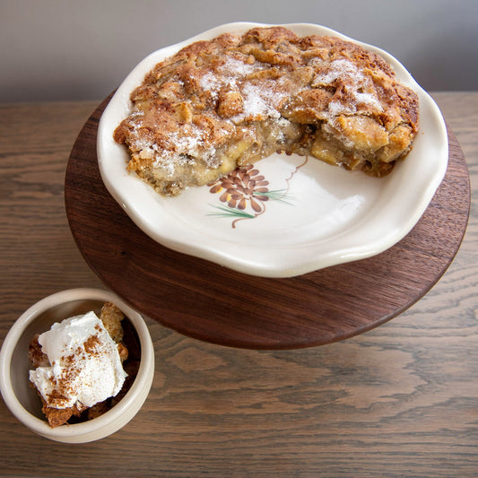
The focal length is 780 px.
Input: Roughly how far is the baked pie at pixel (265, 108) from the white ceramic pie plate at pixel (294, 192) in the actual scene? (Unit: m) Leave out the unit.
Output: 0.070
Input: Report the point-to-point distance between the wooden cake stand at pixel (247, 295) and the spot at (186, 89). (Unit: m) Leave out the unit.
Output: 0.174
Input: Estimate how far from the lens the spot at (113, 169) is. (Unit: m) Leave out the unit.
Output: 0.569
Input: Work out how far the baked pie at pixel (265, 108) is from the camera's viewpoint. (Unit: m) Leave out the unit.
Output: 0.610
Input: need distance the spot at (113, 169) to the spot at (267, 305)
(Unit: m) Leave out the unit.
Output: 0.150
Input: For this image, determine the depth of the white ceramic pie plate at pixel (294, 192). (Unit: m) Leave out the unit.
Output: 0.614
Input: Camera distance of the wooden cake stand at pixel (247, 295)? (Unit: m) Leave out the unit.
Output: 0.564
